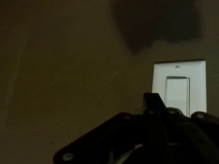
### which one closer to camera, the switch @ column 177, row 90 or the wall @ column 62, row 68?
The switch.

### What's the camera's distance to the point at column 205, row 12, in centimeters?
Around 26.0 cm.

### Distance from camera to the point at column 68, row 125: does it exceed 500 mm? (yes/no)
No.

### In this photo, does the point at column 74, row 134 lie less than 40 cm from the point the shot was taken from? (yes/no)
Yes.

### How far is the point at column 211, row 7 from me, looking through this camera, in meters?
Around 0.258 m.

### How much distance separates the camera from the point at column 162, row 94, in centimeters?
Around 24.2 cm.

